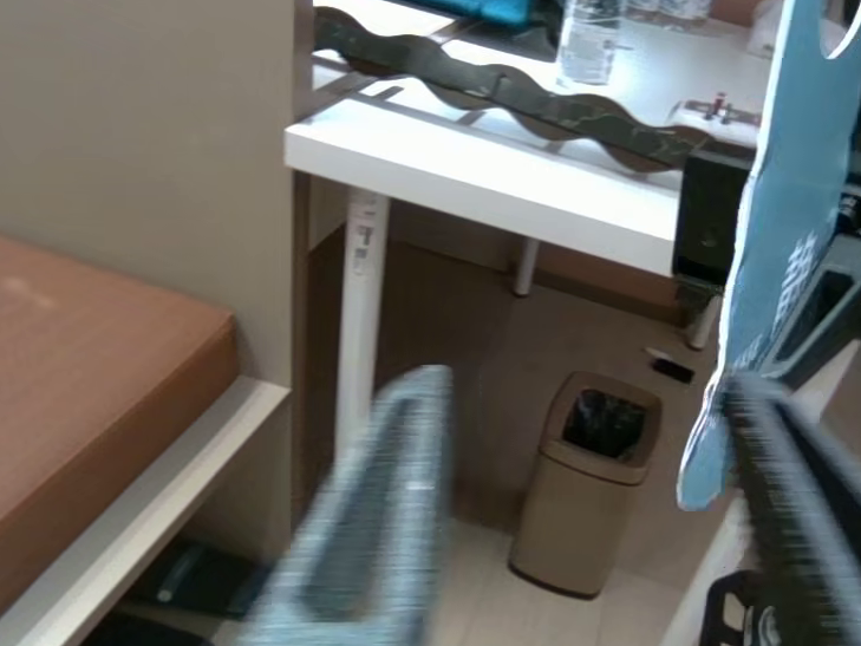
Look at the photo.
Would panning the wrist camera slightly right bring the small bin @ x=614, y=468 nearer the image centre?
Yes
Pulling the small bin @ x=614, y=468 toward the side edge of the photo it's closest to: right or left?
Right
